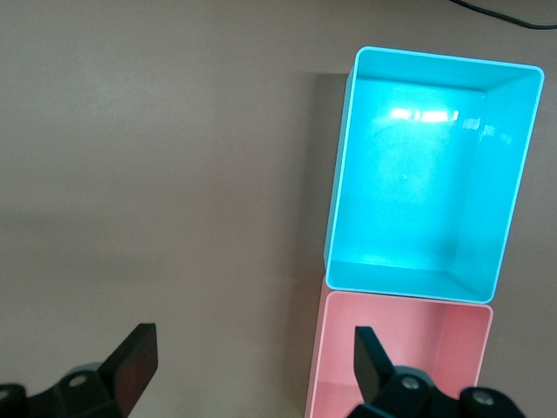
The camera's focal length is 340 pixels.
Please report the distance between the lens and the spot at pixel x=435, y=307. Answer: It's about 0.58 m away.
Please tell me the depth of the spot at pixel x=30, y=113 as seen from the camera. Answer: About 0.52 m from the camera.
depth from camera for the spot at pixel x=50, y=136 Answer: The camera is 0.53 m from the spot at pixel x=50, y=136.
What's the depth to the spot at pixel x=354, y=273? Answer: It's roughly 0.53 m from the lens.
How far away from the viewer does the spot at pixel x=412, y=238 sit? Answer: 0.56 m.
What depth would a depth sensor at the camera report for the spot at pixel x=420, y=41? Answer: It's 0.51 m away.
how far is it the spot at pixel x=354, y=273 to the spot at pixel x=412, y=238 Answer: ~0.12 m
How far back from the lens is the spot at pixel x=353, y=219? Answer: Estimated at 0.56 m.
